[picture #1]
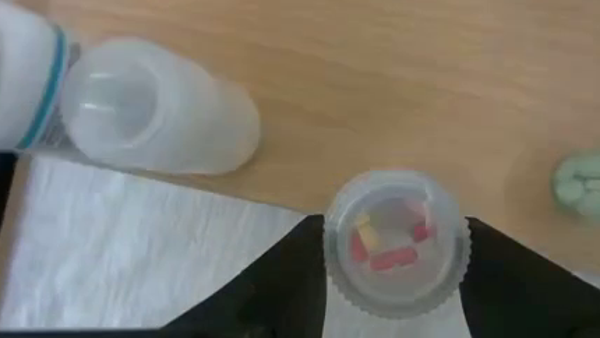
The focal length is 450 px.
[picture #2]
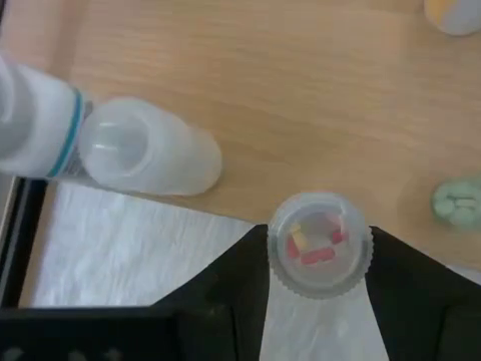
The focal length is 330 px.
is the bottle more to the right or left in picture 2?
left

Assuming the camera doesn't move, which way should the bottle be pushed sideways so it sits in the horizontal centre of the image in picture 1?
right

